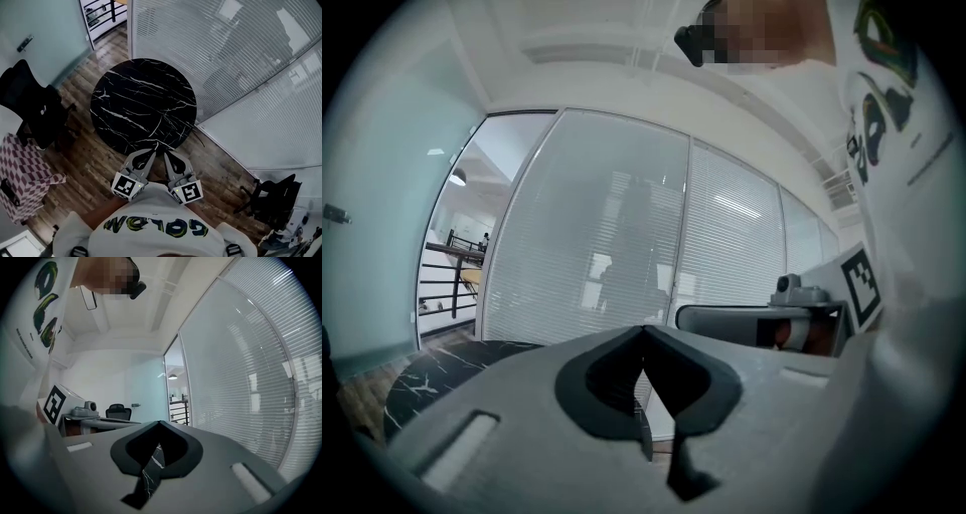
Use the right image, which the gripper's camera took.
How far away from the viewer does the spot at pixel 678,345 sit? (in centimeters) 7.6 centimeters or so.
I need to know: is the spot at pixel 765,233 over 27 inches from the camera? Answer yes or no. yes
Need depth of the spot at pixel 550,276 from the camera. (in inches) It's roughly 29.3 inches from the lens.
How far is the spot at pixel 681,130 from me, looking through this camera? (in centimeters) I'd estimate 106.8 centimeters.
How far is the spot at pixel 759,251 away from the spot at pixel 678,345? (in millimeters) Somewhere around 1336 millimeters.
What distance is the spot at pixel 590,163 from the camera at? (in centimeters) Its depth is about 87.9 centimeters.
